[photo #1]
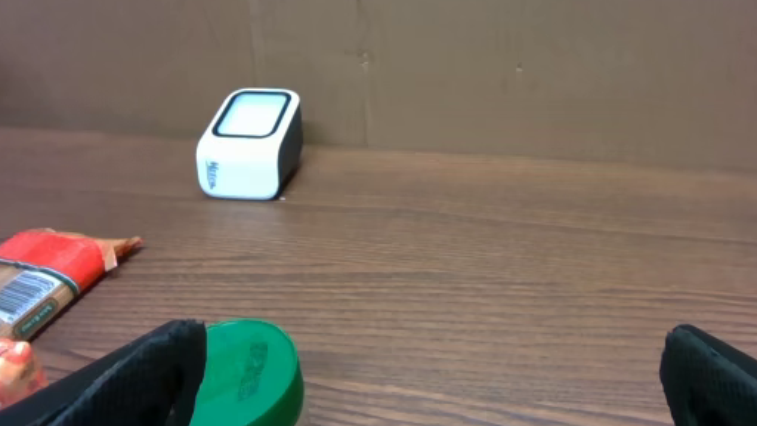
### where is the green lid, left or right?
Left

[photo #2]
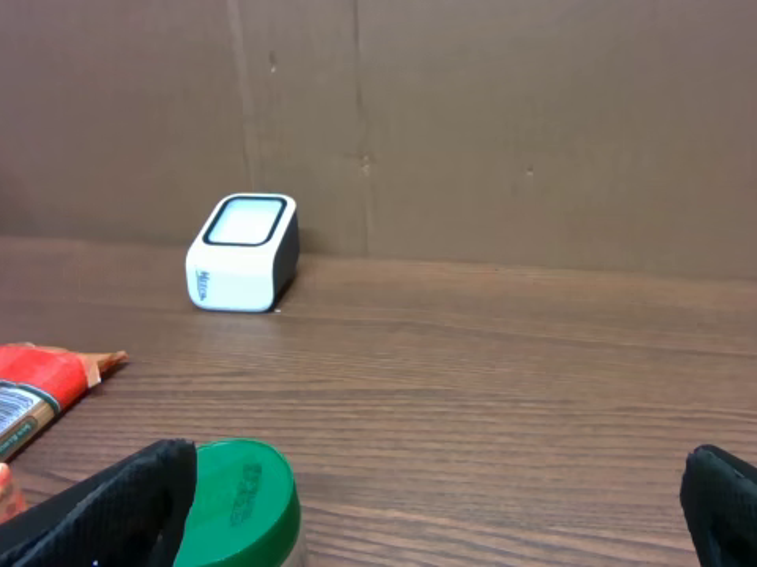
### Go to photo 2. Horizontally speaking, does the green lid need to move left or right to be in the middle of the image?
Right

